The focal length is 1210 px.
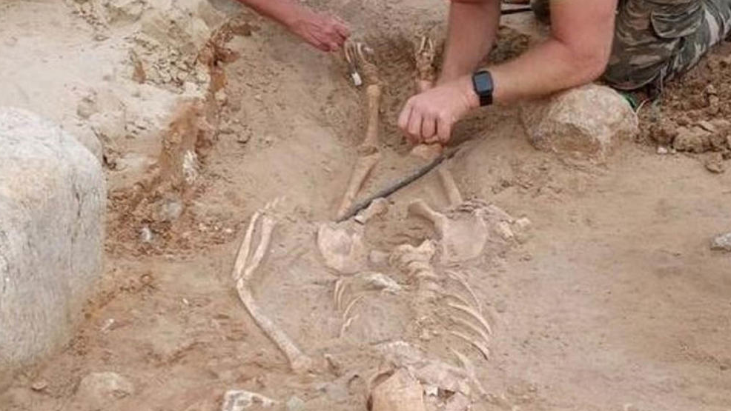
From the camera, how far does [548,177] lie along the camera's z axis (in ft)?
12.0

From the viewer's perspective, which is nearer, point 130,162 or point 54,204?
point 54,204

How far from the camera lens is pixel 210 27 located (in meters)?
4.13

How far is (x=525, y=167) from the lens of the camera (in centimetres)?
371

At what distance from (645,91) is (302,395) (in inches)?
81.6

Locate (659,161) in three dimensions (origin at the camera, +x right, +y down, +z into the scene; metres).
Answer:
(0.92, -0.14, 3.77)

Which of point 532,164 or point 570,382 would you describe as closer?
point 570,382

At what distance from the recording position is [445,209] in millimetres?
3520

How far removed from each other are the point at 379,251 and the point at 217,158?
27.0 inches

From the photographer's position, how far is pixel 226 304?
305 cm

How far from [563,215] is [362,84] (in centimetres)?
108

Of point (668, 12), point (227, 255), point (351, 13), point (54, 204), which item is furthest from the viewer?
point (351, 13)

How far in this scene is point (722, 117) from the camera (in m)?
4.05

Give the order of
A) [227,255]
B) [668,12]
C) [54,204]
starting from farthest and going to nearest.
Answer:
[668,12]
[227,255]
[54,204]

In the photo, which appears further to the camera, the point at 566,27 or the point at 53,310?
the point at 566,27

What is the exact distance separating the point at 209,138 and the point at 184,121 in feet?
0.56

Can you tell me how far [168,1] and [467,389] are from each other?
6.62ft

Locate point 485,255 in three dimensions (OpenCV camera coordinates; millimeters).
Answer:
(324, 134, 3276)

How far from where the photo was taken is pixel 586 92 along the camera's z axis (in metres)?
3.71

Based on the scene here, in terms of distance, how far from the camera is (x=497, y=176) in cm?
370

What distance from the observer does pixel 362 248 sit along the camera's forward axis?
3333 millimetres

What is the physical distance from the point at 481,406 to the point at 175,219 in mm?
1271

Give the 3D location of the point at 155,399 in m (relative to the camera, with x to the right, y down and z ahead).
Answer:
(-0.46, 0.42, 2.66)
